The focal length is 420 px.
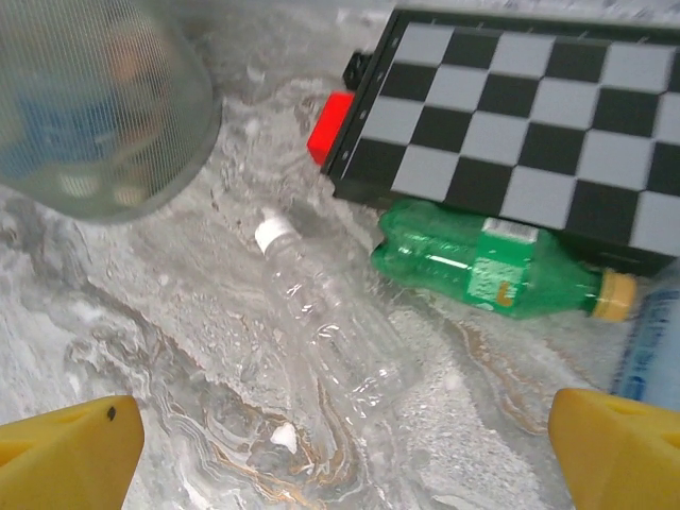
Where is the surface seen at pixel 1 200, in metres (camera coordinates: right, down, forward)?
(-0.386, -0.063, 0.466)

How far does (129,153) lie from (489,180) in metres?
0.283

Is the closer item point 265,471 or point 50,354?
point 265,471

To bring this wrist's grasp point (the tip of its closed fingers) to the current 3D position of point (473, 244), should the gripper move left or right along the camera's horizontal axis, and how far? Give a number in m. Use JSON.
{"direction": "right", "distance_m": 0.081}

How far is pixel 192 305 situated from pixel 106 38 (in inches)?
8.24

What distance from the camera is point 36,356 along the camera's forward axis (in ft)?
1.241

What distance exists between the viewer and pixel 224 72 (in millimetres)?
455

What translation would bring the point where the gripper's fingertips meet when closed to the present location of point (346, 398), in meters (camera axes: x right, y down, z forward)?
(0.003, 0.069, 0.208)

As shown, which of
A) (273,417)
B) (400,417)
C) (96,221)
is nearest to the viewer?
(400,417)

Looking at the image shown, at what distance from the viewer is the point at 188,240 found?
385 mm

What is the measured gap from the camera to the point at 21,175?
31.9 cm

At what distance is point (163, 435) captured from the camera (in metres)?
0.323

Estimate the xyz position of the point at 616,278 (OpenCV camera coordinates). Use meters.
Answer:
(0.165, 0.014, 0.246)

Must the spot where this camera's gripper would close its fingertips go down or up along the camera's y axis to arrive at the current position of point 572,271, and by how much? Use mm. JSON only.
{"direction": "up", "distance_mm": 26}

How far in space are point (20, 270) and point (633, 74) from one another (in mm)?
572

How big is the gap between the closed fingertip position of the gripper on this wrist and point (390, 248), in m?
0.197

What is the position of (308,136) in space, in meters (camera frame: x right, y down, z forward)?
(-0.031, -0.113, 0.395)

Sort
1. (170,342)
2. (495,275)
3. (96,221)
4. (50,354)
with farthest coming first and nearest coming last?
1. (96,221)
2. (50,354)
3. (170,342)
4. (495,275)

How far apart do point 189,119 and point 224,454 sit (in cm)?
28.8

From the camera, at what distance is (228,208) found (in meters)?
0.387

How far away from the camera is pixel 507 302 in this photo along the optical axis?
0.832 ft

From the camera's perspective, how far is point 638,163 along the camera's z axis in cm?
27.2

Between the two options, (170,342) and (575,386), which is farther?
(170,342)

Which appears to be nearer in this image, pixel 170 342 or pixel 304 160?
pixel 170 342

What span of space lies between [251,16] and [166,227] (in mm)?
273

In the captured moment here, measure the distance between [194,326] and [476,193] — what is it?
0.818 feet

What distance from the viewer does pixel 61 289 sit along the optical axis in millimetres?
400
